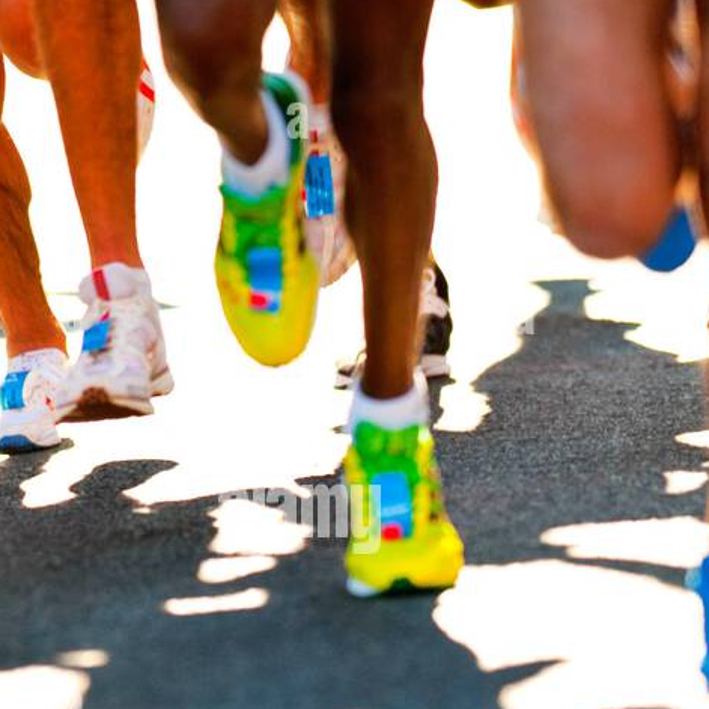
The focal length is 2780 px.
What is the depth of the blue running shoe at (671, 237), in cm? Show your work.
Edge pixels: (690, 207), (647, 269)
True size across the line of sight ≈ 13.6 cm
Size in pixels = √((690 - 647)² + (269 - 207)²) = 75 px
Depth = focal length × true size / size in pixels = 2780 × 13.6 / 75 = 504.1 cm
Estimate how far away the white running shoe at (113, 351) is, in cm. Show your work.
Edge pixels: (113, 263), (113, 418)
True size across the line of sight ≈ 30.7 cm
Size in pixels = 418 - 263 = 155 px
Depth = focal length × true size / size in pixels = 2780 × 30.7 / 155 = 550.6 cm
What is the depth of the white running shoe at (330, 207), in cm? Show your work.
Edge pixels: (311, 104), (332, 285)
True size across the line of sight ≈ 35.4 cm
Size in pixels = √((332 - 311)² + (285 - 104)²) = 182 px
Depth = focal length × true size / size in pixels = 2780 × 35.4 / 182 = 540.7 cm
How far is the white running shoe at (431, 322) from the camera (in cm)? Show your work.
Edge pixels: (442, 269), (337, 387)
True size across the line of sight ≈ 36.9 cm
Size in pixels = √((442 - 337)² + (387 - 269)²) = 158 px
Depth = focal length × true size / size in pixels = 2780 × 36.9 / 158 = 649.3 cm
